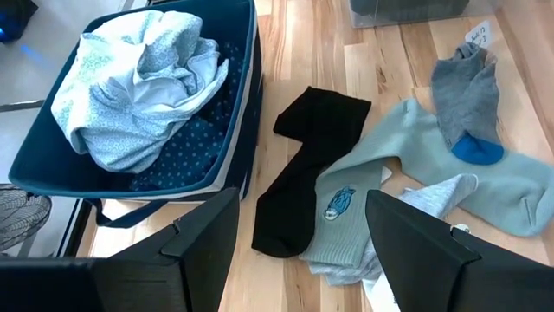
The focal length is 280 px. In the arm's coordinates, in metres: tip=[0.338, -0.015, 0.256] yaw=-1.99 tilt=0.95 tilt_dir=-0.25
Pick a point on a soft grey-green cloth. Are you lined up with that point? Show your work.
Soft grey-green cloth: pixel (511, 200)
Going straight down, the gripper lands at: (340, 295)
Offset right in the picture ≈ 0.194 m
Offset up in the picture ≈ 0.083 m
Picture right, in the arm's axes = (cos(yaw), sin(yaw)) = (cos(-1.99), sin(-1.99)) = (-0.407, -0.913)
Picture up, in the arm's axes = (-sin(yaw), cos(yaw)) = (0.913, -0.407)
Move = offset right × picture right + offset up × picture up = 0.194 × (-0.407, -0.913) + 0.083 × (0.913, -0.407) = (-0.003, -0.211) m
Goal = tip + move = (0.338, -0.015) + (-0.003, -0.211) = (0.335, -0.226) m
Distance to move = √((-0.003)² + (-0.211)²) = 0.211 m
Lined up (within 0.02 m)? 0.211 ≥ 0.02, so no
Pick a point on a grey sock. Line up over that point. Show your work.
Grey sock: pixel (435, 199)
Going straight down, the gripper lands at: (340, 295)
Offset right in the picture ≈ 0.113 m
Offset up in the picture ≈ 0.083 m
Picture right, in the arm's axes = (cos(yaw), sin(yaw)) = (cos(-1.99), sin(-1.99)) = (-0.407, -0.913)
Picture up, in the arm's axes = (-sin(yaw), cos(yaw)) = (0.913, -0.407)
Move = offset right × picture right + offset up × picture up = 0.113 × (-0.407, -0.913) + 0.083 × (0.913, -0.407) = (0.030, -0.137) m
Goal = tip + move = (0.338, -0.015) + (0.030, -0.137) = (0.368, -0.152) m
Distance to move = √(0.030² + (-0.137)²) = 0.140 m
Lined up already (within 0.02 m)? 0.140 ≥ 0.02, so no
